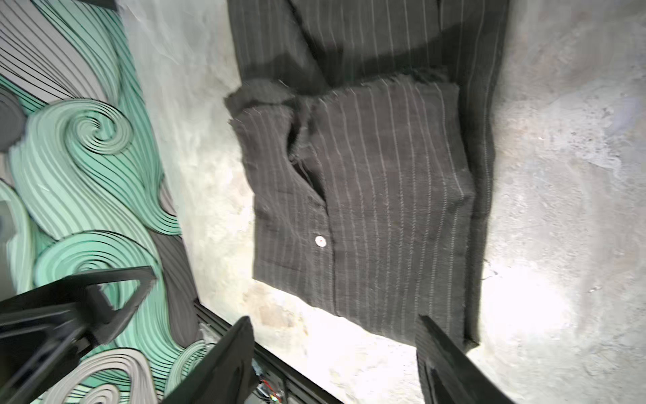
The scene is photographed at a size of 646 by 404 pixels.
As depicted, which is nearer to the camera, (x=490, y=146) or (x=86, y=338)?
(x=490, y=146)

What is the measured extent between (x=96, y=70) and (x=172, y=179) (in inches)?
10.81

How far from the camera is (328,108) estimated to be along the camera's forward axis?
0.564 feet

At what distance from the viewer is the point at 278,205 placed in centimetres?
26.9

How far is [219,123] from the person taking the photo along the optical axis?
368 mm

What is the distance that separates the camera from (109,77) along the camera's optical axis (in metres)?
0.528

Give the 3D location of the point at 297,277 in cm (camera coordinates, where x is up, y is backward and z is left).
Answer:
(-9.2, -28.5, 4.1)

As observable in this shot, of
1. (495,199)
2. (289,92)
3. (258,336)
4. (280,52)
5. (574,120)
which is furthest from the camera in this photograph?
(258,336)

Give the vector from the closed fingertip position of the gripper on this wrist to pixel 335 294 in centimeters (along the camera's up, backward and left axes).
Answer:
(-5.2, -16.5, -0.6)

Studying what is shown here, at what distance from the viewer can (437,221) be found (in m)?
0.176

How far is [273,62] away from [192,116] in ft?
0.861

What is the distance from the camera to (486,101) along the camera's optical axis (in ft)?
0.496

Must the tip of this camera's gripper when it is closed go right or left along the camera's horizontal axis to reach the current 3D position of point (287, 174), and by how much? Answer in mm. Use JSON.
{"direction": "left", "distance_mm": 45}

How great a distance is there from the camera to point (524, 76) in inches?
5.72

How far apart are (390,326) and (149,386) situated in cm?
77.5

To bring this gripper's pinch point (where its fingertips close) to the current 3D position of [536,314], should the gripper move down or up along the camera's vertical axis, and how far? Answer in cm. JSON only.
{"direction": "down", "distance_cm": 3.3}

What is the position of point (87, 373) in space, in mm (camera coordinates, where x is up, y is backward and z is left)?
(-383, -531, 571)

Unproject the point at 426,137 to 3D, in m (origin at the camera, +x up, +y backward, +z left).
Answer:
(0.039, -0.154, -0.064)

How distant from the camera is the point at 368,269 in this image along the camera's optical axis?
22.7 centimetres

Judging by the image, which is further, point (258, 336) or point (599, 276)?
point (258, 336)

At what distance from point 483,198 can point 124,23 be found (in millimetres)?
751

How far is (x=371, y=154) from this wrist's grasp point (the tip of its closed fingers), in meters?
0.119

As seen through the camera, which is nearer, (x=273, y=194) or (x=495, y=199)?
(x=495, y=199)

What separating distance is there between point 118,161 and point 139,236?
18.1 centimetres

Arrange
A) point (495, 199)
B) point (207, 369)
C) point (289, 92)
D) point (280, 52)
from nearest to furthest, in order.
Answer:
1. point (207, 369)
2. point (495, 199)
3. point (289, 92)
4. point (280, 52)

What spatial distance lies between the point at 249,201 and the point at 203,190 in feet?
0.519

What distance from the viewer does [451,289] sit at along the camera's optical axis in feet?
0.619
